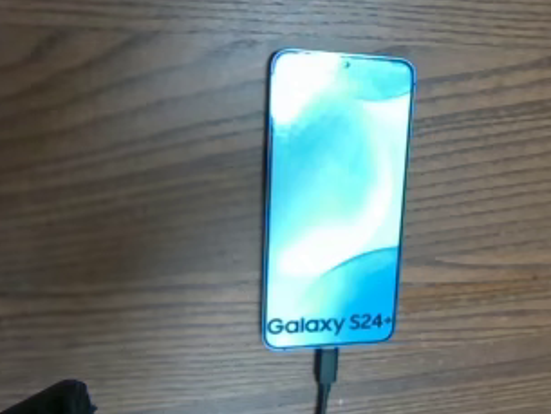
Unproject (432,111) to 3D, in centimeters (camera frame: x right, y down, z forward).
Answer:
(8.7, -5.3, 31.6)

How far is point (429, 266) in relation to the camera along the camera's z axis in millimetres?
335

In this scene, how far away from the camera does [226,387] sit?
0.332 m

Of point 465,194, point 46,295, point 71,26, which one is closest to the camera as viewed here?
point 71,26

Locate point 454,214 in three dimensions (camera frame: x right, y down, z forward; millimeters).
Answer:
(104, 4, 331)

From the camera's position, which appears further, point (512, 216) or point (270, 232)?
point (512, 216)

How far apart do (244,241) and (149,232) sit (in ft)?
0.155

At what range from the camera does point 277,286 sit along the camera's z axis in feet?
1.036

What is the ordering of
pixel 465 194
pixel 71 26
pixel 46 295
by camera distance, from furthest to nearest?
1. pixel 465 194
2. pixel 46 295
3. pixel 71 26

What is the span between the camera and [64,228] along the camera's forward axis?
0.302 m

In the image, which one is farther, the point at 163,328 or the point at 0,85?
the point at 163,328

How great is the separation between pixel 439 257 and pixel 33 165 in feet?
0.708

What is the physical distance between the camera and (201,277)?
1.040ft

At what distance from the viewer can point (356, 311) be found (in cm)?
32.5

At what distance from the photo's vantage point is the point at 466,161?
0.325 m

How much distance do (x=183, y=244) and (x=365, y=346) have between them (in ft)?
0.393

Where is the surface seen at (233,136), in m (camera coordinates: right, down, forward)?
(-0.019, -0.035, 0.304)

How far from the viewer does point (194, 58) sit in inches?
11.57

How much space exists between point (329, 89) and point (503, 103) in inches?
4.14

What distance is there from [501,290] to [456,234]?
0.166 feet

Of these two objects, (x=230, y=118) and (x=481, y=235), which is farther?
(x=481, y=235)

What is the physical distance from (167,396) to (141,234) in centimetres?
9.1

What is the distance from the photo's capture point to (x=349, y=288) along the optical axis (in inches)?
12.65
